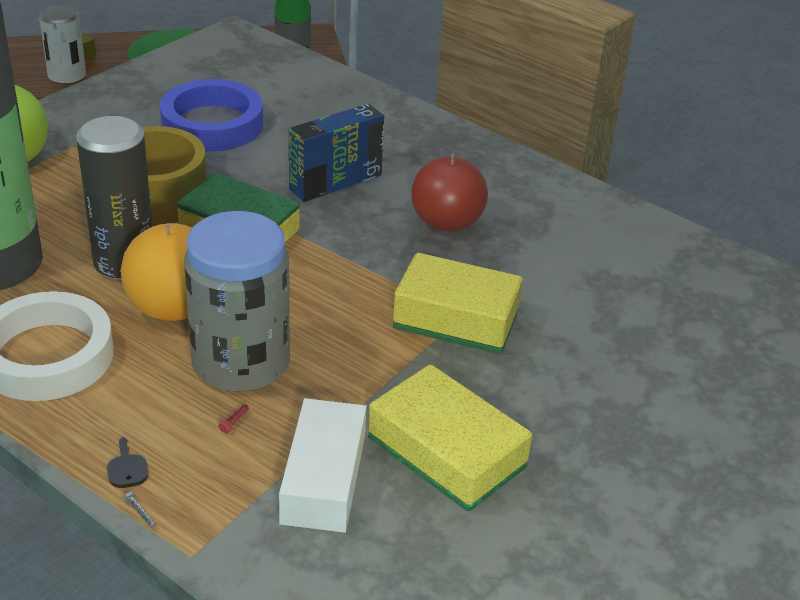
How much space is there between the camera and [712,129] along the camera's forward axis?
2.622 m

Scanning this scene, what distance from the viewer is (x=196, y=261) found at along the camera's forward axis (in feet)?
2.880

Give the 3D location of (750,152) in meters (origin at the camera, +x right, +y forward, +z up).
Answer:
(0.729, 2.555, 0.307)

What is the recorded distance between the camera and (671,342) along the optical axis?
1.018 m

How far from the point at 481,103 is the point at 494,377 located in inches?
56.36

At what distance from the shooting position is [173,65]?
1346mm

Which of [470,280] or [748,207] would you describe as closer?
[470,280]

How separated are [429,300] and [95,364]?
0.265 m

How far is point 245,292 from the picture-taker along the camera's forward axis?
0.879 m

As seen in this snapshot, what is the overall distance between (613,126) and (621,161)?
0.778 ft

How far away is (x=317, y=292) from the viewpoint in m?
1.046

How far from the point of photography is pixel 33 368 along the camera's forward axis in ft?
3.018

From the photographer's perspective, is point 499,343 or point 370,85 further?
point 370,85

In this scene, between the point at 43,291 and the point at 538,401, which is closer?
the point at 538,401

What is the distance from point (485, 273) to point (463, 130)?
296 millimetres

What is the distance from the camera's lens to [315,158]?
1130 millimetres

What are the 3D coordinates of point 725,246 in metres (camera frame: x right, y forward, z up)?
(0.299, 1.129, 0.049)
